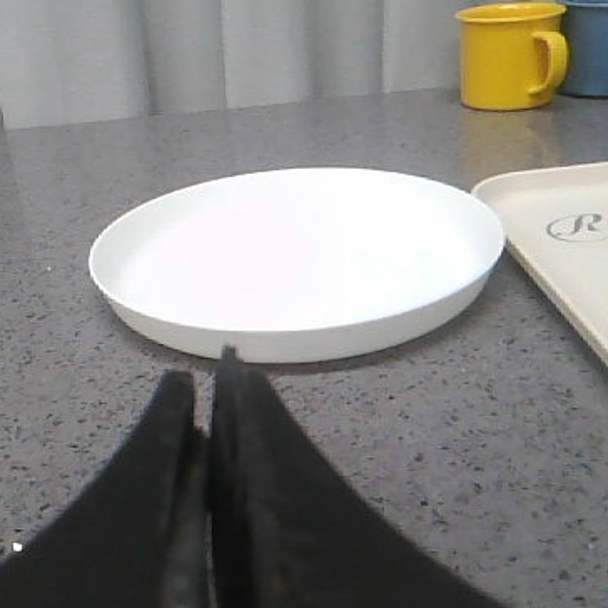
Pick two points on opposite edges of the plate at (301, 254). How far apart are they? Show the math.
Physical size ≈ 17.2 cm
Edge pixels: (93, 279), (501, 252)
Size in the image = √((501 - 93)² + (279 - 252)²) = 409 px
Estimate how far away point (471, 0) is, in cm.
68.7
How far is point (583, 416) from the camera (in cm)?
25.9
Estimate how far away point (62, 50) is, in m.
0.687
